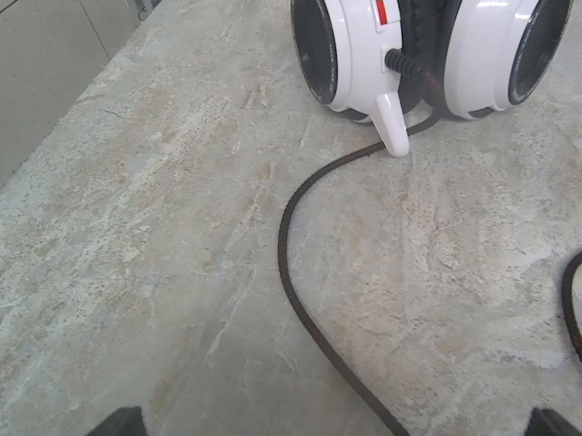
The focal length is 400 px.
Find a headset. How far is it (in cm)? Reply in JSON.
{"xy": [474, 28], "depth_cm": 19.2}
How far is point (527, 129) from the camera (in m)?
0.25
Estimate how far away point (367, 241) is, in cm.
20.9
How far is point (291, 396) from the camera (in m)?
0.17
